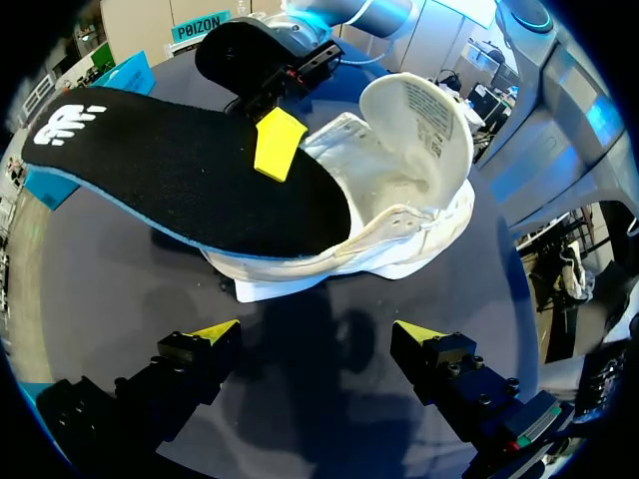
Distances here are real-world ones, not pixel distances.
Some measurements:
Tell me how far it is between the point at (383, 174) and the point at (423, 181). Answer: 1.5 inches
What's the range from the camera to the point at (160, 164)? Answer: 2.5 inches
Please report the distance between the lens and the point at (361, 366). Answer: 6.9 inches
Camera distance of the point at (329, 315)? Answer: 7.5 inches
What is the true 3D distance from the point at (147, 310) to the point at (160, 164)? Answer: 7.7 inches
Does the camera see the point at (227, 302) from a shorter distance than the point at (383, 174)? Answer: No
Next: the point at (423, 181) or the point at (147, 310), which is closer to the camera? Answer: The point at (423, 181)
